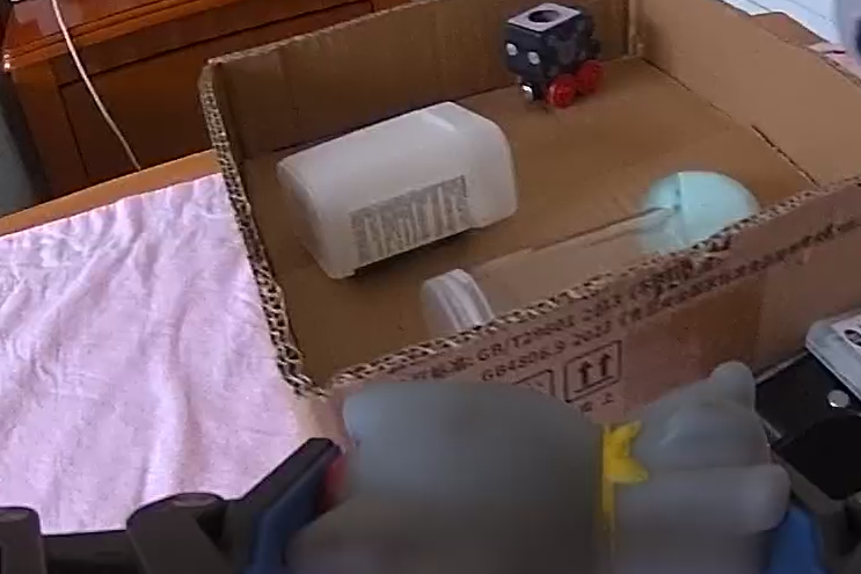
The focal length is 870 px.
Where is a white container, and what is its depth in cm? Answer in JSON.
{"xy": [399, 187], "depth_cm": 32.9}
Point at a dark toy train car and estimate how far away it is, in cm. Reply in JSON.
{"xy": [555, 53], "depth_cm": 43.3}
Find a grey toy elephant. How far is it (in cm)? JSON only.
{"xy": [538, 517], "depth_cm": 11.4}
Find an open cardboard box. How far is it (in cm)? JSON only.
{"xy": [827, 227], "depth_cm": 28.1}
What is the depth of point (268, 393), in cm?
32.2
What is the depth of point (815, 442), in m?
0.259
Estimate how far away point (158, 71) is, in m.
0.871
